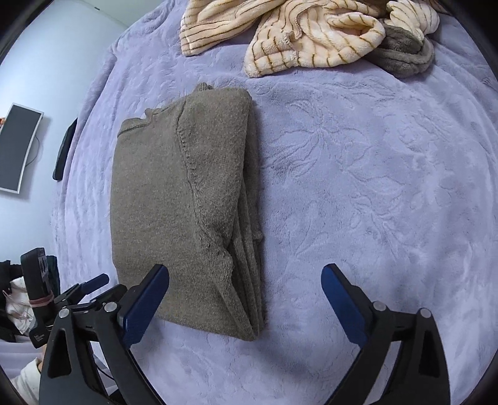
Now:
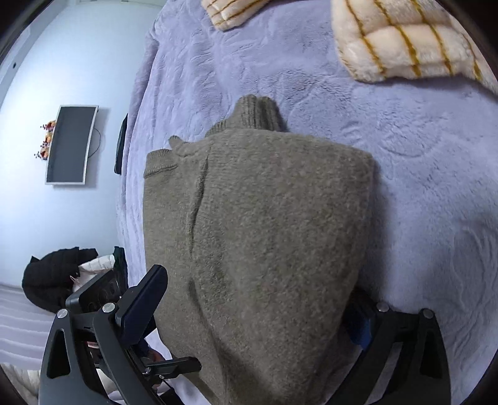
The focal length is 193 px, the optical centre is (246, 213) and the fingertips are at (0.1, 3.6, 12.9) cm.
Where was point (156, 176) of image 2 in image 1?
[134, 130]
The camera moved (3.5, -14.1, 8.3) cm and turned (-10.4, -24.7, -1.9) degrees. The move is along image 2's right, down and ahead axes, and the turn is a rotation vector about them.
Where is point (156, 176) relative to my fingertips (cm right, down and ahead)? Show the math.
Match in image 1: (134, 130)
Lens distortion: too large to triangulate
Depth ≈ 16.6 cm
Right of the camera ≈ -8.6 cm
Down from the camera ≈ -3.5 cm
Offset = (right, down, depth) − fingertips = (-8.6, -3.5, 16.6) − (0.1, 3.6, 12.9) = (-8.7, -7.1, 3.7) cm
Between the fingers? no
